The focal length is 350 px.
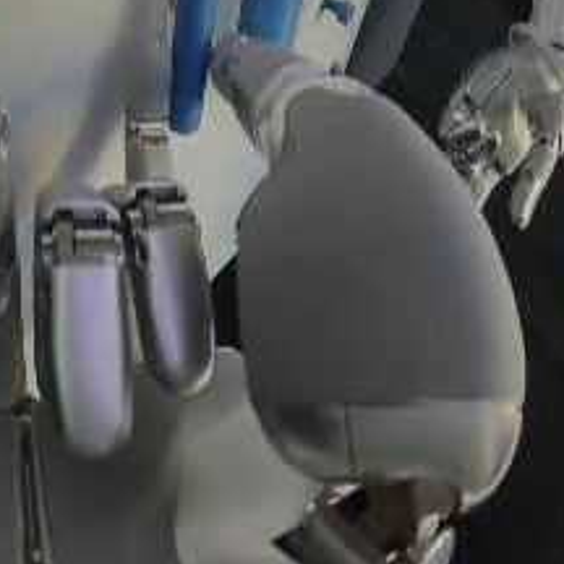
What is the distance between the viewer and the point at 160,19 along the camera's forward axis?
113 mm

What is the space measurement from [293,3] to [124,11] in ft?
0.227

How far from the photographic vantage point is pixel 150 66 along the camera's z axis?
12.4cm

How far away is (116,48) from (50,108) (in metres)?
0.030

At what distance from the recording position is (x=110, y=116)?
0.123 meters

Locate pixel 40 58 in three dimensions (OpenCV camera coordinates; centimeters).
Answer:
(-7.4, -5.2, 8.1)

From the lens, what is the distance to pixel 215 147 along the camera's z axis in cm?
21.5

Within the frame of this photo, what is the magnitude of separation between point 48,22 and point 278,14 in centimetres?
8.8

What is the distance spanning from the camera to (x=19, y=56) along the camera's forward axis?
0.074 m

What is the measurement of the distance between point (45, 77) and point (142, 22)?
0.041m

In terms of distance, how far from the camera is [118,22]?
0.319 ft

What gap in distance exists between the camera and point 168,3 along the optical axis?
11.0 cm

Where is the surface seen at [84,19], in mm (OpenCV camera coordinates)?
(-62, -65, 85)

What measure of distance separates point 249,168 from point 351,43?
0.520ft

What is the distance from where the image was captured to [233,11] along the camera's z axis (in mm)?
129

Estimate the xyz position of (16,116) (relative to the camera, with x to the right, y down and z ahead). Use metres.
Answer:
(-0.085, -0.038, 0.086)

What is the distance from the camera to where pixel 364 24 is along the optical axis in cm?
33.7
